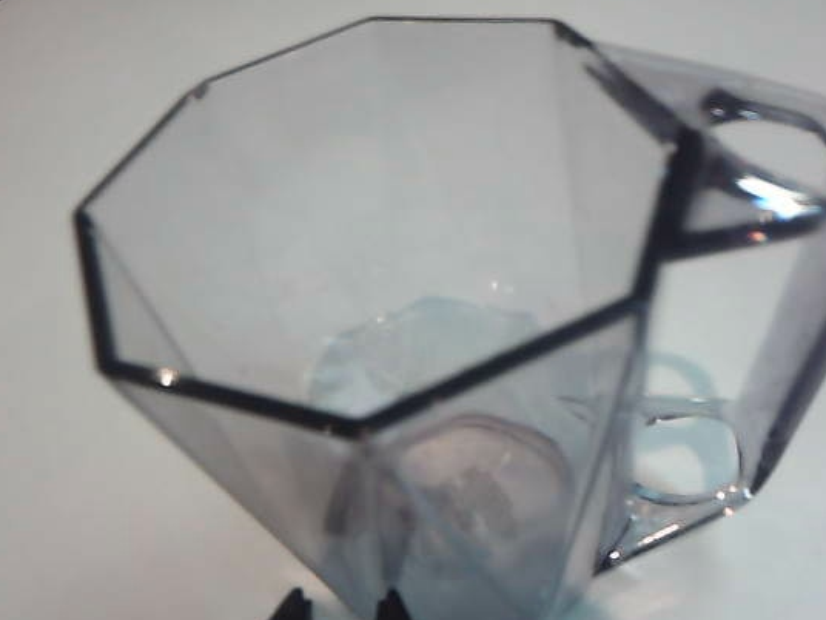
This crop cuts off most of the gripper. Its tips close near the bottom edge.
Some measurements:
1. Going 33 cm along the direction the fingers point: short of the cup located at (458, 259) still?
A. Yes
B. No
B. No
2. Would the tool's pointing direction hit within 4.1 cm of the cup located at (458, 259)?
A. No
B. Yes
B. Yes
